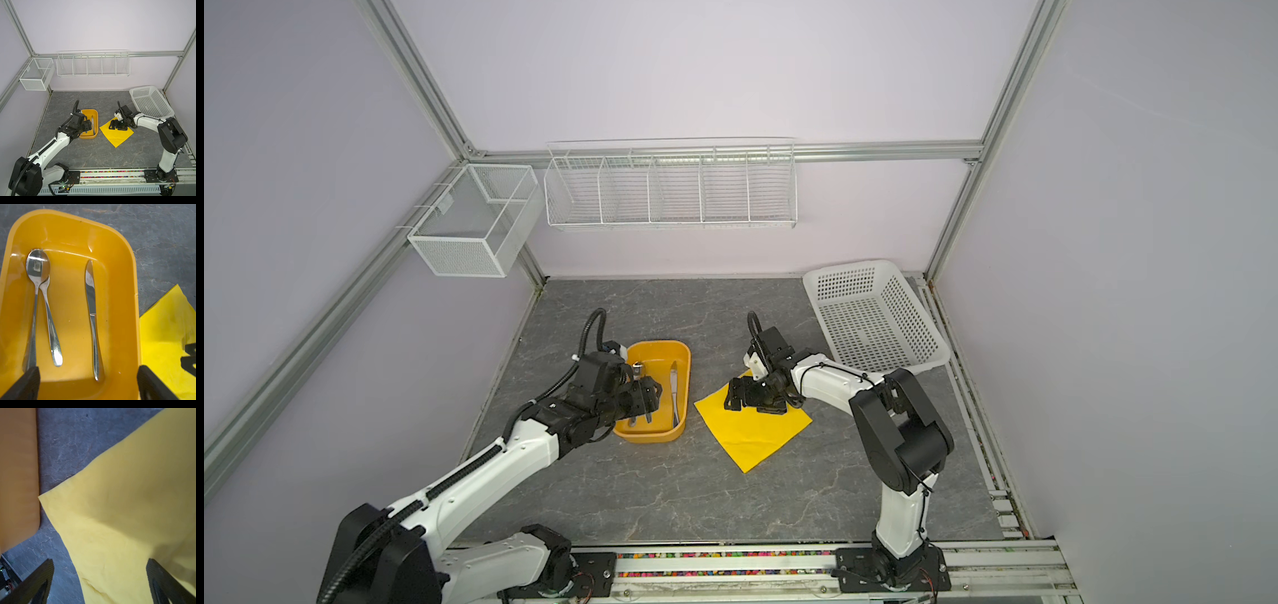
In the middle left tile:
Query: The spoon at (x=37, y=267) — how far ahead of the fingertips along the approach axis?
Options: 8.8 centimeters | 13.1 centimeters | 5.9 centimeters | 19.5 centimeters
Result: 13.1 centimeters
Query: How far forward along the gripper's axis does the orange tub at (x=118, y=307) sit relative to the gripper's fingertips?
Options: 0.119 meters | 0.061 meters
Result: 0.119 meters
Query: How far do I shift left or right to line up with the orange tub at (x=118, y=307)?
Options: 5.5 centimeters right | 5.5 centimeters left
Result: 5.5 centimeters right
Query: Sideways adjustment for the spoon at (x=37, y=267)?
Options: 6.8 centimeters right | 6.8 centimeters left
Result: 6.8 centimeters left
